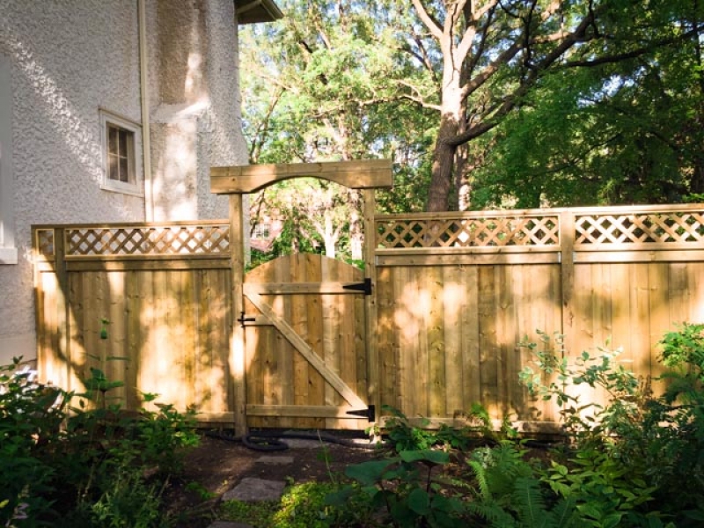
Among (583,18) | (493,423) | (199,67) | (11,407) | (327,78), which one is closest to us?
(11,407)

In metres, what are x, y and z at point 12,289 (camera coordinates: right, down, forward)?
(-3.31, 0.25, 5.48)

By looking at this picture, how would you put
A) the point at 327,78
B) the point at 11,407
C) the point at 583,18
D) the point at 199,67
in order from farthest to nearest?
the point at 327,78 > the point at 583,18 > the point at 199,67 > the point at 11,407

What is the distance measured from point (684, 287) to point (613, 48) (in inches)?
368

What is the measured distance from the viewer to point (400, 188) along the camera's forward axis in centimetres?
2747

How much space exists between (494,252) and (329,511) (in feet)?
8.95

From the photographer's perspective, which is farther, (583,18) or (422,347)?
(583,18)

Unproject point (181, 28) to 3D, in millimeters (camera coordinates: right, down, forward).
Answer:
(-2585, -3574, 8531)

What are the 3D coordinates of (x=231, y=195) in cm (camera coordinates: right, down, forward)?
(-119, -67, 552)

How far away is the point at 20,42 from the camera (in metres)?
5.58

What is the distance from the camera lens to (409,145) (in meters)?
27.1

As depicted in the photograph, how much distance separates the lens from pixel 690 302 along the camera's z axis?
16.1 feet

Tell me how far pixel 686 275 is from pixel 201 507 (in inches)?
173

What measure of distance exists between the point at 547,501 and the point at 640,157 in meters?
10.8

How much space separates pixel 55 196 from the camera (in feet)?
19.9

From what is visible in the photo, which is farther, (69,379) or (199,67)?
(199,67)

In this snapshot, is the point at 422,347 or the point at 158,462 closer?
the point at 158,462

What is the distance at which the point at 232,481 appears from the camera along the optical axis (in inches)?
173

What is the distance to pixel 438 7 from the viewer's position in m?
19.1

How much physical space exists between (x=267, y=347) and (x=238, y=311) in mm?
453

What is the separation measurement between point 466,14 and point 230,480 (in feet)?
43.0

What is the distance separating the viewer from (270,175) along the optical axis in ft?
17.7

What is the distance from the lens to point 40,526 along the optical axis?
10.1ft
